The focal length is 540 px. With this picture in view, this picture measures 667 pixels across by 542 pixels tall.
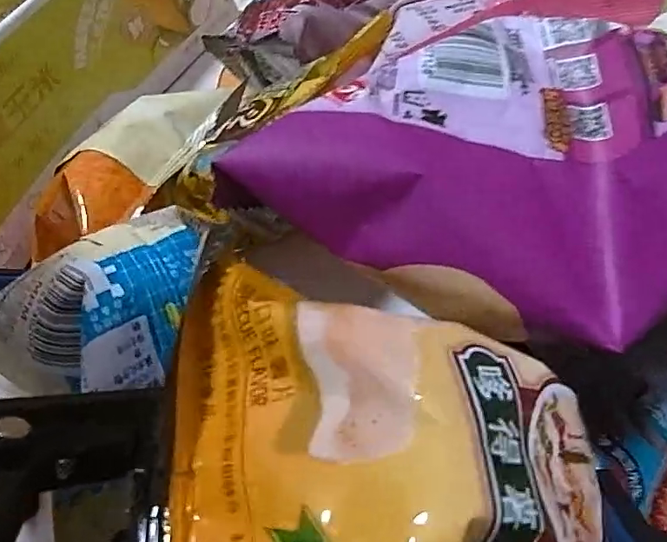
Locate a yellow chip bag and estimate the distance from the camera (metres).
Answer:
(357, 526), 0.063 metres

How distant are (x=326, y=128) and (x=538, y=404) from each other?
6.3 cm

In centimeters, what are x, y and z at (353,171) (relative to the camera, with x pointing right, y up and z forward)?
(0.3, 1.8, 9.6)

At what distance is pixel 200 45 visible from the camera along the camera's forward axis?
0.361 meters

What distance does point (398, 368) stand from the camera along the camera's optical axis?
0.078m

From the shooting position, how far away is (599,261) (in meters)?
0.091

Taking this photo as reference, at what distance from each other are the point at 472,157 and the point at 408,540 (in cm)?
7.1

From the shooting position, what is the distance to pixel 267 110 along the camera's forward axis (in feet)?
0.588

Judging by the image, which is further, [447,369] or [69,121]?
[69,121]

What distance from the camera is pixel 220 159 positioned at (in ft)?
0.312

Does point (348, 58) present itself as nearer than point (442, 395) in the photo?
No

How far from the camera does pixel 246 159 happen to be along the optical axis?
9.5cm

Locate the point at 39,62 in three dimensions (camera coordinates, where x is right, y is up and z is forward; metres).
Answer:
(-0.165, 0.119, 0.248)

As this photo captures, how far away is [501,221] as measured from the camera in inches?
3.73

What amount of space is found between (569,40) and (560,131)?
0.030 m

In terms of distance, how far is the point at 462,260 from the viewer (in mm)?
94

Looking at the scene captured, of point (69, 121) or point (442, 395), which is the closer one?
point (442, 395)

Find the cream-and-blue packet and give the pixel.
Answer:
[105, 309]

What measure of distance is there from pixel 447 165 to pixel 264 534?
72 mm
